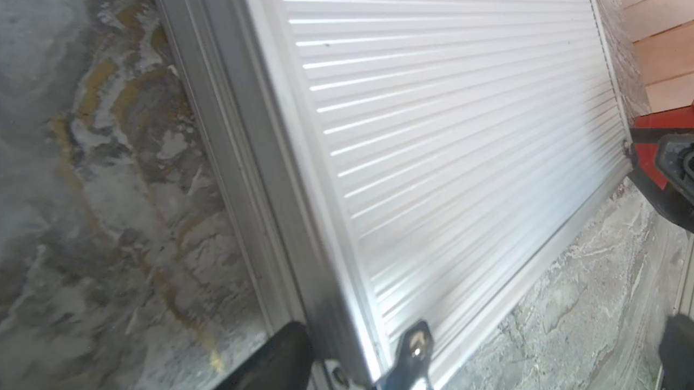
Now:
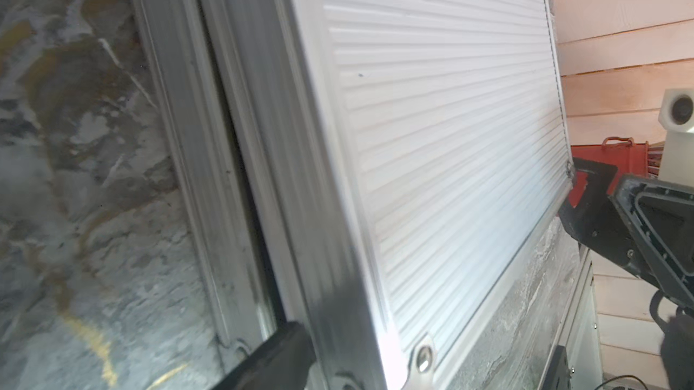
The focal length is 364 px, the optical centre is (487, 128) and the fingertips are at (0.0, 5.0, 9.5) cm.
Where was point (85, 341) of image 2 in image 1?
[192, 332]
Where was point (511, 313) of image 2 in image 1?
[612, 298]
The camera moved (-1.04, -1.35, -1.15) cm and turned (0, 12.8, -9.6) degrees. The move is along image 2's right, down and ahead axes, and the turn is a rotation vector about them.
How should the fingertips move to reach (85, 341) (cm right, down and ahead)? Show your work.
In image 1: (192, 332)
Lens distortion: small
Corrected for the turn = (192, 332) rotated by (0, -12.8, 9.6) degrees = (-19, 313)
Disparity in x = -19 - 85 = -104 px
Pixels from centre = -19 - 487 = -506 px
Depth = (focal length * move right - pixels from centre * move ahead) / disparity = (364 * (-1.04) - (-506) * (-1.15)) / (-104) = (-378.56 - 581.9) / (-104) = -960.46 / (-104) = 9.2 cm
Right of the camera ~ -10.3 cm
Down from the camera ~ 5.1 cm
Offset = (right, down, depth) - fingertips = (-10.3, 5.1, 9.2) - (0.0, 5.0, 9.5) = (-10.3, 0.1, -0.3) cm
Between the fingers? no
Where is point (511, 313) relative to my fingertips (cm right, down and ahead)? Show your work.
In image 1: (612, 298)
Lens distortion: small, but non-square pixels can throw off triangulation
Depth ~ 34.0 cm
Right of the camera ~ 2.3 cm
Down from the camera ~ 16.2 cm
Offset = (right, down, depth) - fingertips = (2.3, 16.2, 34.0) - (0.0, 5.0, 9.5) = (2.3, 11.2, 24.5) cm
Between the fingers? no
